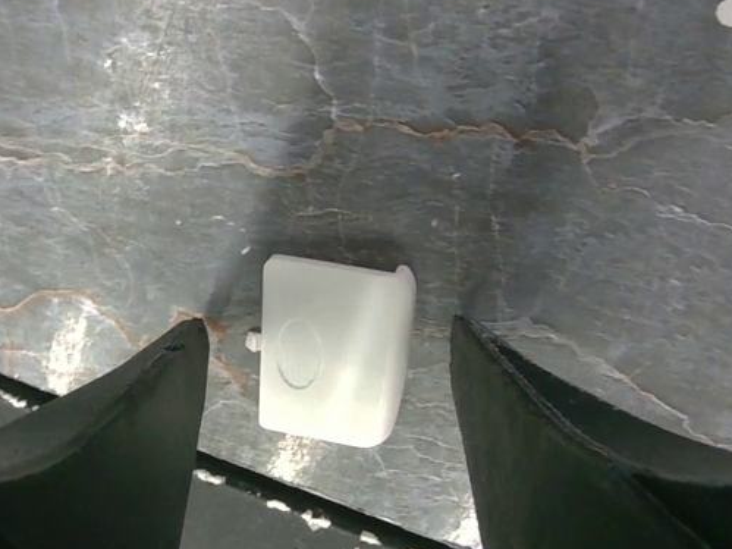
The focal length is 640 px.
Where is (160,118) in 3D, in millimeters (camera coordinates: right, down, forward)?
(-44, -34, 133)

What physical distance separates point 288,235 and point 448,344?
0.154ft

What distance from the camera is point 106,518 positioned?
0.264 ft

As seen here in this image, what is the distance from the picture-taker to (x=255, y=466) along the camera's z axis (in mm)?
175

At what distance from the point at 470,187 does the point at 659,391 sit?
7.2cm

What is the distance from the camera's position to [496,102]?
0.426 ft

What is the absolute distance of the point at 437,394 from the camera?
162 mm

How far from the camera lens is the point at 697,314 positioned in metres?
0.150

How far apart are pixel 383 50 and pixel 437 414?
0.091 meters

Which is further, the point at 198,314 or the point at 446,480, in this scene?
the point at 446,480

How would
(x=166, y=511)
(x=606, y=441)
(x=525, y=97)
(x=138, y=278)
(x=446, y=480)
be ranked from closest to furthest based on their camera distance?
(x=606, y=441) → (x=166, y=511) → (x=525, y=97) → (x=138, y=278) → (x=446, y=480)

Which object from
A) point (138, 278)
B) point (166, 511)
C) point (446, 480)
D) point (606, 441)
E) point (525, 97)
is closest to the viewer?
point (606, 441)

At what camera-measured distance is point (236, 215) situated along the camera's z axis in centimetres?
14.3

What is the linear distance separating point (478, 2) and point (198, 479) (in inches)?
5.59

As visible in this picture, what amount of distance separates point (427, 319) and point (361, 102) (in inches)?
2.11

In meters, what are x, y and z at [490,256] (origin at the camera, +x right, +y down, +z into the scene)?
(0.028, -0.004, 0.145)

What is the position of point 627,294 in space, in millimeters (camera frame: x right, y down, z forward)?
(60, 4, 148)

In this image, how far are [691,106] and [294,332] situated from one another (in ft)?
0.324

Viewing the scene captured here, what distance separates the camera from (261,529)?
18.5 centimetres

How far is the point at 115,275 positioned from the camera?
0.494 feet

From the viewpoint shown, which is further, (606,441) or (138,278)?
(138,278)

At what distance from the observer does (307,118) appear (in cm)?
13.2

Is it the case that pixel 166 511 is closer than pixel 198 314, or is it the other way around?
pixel 166 511
